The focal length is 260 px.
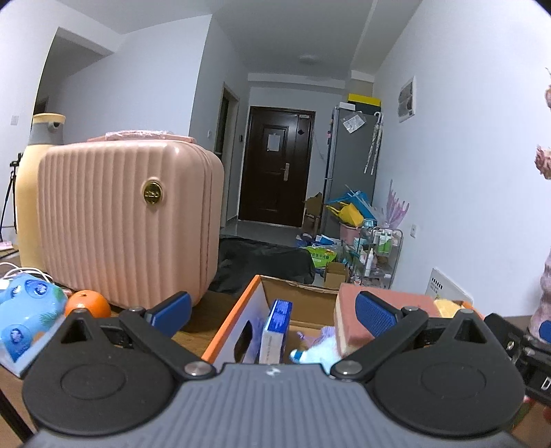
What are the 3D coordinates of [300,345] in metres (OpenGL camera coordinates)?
(0.034, -0.149, -0.308)

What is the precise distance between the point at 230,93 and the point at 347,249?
267.7 cm

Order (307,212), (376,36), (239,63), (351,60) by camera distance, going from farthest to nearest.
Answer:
(307,212) → (239,63) → (351,60) → (376,36)

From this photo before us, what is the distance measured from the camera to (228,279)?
1.121m

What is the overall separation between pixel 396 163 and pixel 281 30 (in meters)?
2.071

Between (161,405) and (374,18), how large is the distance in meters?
2.777

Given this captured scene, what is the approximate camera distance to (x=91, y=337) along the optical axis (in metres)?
0.066

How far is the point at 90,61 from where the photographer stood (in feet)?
7.349

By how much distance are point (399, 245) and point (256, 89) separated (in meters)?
3.809

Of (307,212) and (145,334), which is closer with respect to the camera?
(145,334)

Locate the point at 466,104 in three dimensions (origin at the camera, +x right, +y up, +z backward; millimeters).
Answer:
(983, 641, -925)

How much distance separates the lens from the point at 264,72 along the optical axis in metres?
3.849

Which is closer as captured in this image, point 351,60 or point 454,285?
point 454,285

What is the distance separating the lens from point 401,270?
169.4cm

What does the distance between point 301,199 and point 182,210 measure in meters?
4.321

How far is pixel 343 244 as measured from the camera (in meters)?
2.536

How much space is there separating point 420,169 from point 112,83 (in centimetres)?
333.8

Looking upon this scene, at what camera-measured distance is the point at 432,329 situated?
3.23 inches

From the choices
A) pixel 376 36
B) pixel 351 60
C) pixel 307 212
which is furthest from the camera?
pixel 307 212

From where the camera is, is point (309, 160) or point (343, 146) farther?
point (309, 160)

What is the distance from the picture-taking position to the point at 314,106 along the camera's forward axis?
162.72 inches

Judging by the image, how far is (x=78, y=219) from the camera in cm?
28.0

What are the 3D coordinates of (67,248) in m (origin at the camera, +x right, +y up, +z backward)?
(-0.307, -0.027, -0.291)
